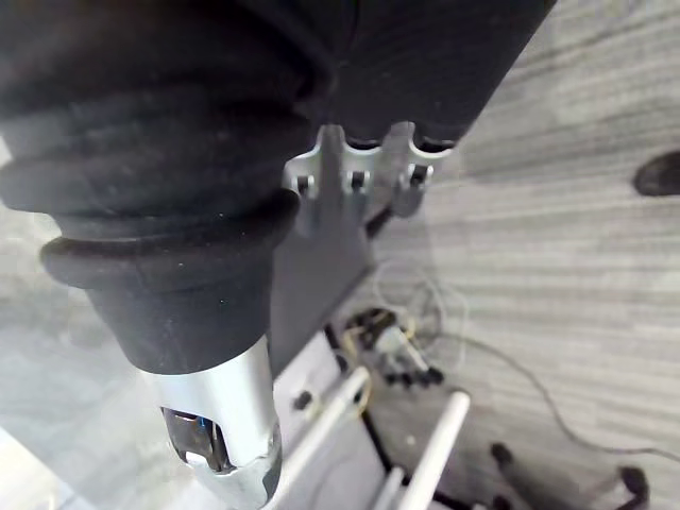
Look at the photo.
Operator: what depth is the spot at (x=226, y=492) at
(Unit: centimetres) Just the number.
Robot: 8.5
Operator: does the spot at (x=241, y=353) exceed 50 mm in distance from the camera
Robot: yes
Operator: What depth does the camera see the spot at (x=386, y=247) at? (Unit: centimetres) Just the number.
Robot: 85.3
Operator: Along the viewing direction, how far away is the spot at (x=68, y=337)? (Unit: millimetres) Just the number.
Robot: 268
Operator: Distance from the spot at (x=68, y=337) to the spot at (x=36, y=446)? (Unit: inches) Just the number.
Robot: 3.5
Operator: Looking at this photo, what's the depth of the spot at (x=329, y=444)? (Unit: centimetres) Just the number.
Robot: 122.6
